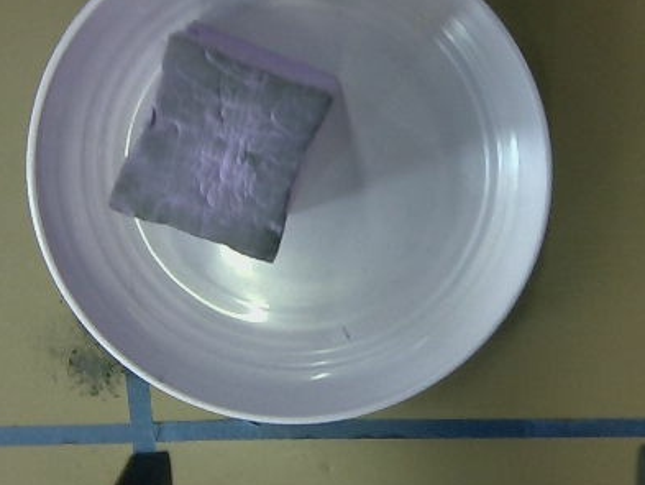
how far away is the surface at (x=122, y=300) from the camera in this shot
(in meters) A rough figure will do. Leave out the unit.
0.33
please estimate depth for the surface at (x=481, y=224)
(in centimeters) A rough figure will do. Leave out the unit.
32
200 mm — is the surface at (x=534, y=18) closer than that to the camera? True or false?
False
